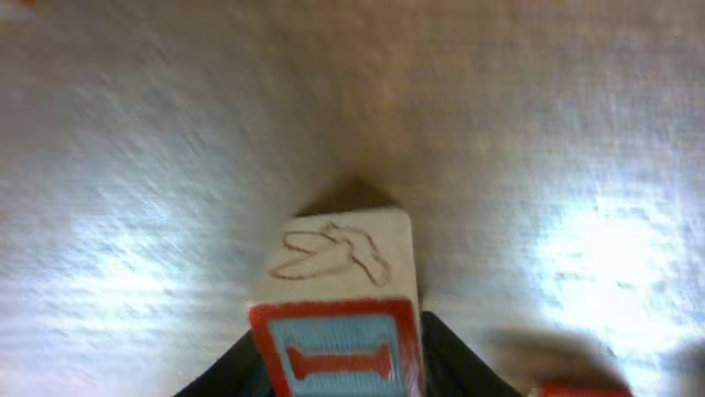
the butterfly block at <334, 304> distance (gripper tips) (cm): 3.7
